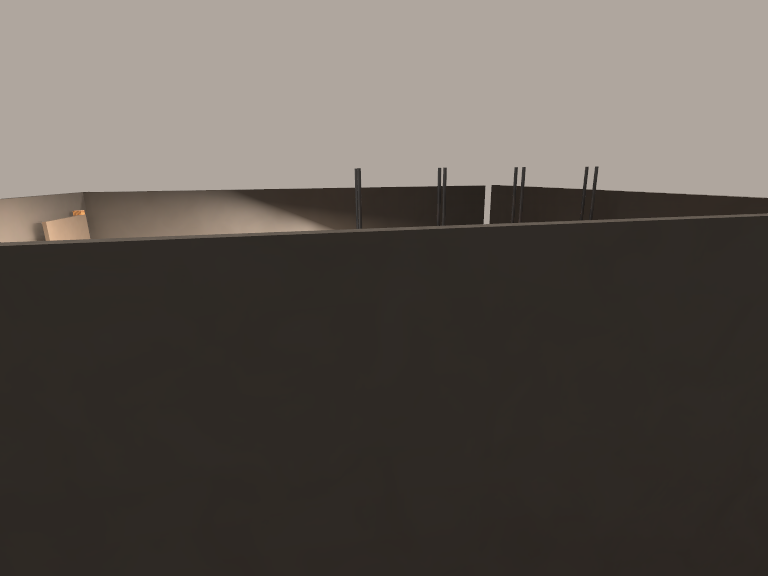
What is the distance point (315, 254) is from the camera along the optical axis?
142.2 centimetres

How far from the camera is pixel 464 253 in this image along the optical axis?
1541 mm

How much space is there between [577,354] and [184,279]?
1.549 metres

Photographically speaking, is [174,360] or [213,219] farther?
[213,219]

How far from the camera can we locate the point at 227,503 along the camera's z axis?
1590 mm

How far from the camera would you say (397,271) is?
4.927 ft

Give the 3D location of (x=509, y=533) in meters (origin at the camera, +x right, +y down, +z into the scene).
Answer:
(0.583, 1.140, 1.948)

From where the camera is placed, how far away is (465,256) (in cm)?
154.4

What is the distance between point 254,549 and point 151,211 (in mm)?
5228

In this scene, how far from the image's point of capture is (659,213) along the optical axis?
148.44 inches

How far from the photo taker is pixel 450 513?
1.840 meters

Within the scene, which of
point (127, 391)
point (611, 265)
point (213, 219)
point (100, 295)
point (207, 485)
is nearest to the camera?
point (100, 295)

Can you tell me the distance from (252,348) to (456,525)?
1.220 metres

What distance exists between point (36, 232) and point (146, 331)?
423.7 centimetres

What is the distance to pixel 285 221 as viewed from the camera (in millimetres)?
6094

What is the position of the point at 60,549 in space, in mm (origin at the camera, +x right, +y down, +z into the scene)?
(-1150, 930, 1492)

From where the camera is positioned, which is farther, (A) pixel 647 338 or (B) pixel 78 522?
(A) pixel 647 338

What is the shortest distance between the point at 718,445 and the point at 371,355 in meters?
1.889

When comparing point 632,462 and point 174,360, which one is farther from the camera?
point 632,462

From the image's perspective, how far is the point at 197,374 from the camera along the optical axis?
1439 mm

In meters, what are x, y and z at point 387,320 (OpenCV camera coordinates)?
(0.013, 0.119, 1.542)

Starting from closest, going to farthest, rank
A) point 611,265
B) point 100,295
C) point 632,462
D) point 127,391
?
point 100,295
point 127,391
point 611,265
point 632,462

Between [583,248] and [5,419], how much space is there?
6.877ft
